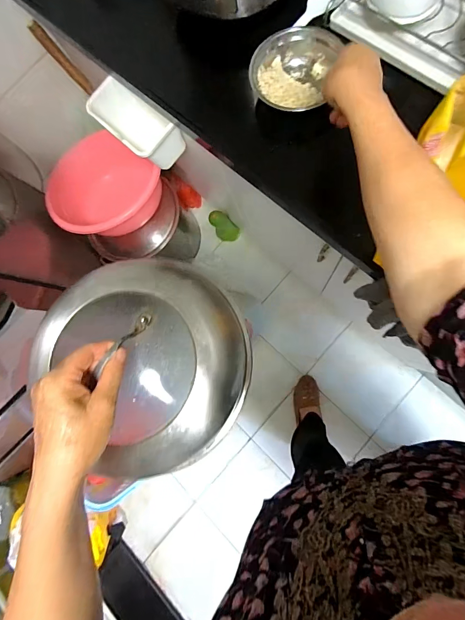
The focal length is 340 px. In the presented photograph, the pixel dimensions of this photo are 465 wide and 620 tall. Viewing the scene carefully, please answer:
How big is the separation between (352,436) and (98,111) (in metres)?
1.22

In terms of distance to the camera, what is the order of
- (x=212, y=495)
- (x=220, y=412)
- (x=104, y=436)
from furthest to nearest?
(x=212, y=495) → (x=220, y=412) → (x=104, y=436)

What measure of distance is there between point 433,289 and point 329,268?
3.113 ft

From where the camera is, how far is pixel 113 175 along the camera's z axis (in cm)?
100.5

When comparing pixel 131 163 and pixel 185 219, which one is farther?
pixel 185 219

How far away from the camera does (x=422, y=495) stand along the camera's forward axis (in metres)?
0.28

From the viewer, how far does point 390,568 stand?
25.6 cm

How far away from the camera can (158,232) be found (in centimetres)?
109.3

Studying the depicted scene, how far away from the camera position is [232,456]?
50.30 inches

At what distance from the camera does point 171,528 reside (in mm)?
1310

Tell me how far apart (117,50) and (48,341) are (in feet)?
2.78

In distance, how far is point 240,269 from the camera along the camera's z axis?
4.164 ft

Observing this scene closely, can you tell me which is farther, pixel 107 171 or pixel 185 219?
pixel 185 219

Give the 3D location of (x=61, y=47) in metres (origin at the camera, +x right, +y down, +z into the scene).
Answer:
(-0.465, -0.716, 0.837)

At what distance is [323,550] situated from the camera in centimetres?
30.1

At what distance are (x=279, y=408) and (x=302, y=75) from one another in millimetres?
1043

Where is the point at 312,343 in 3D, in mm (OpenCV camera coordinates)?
(293, 110, 1236)

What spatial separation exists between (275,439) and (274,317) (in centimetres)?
42.6

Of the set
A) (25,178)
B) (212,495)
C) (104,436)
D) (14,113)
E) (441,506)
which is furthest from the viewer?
(212,495)

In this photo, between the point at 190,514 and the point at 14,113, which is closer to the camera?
the point at 14,113

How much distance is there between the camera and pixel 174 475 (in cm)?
131.2

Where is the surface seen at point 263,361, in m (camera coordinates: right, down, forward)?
(0.118, 0.178, 1.281)

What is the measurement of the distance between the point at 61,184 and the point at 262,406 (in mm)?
994
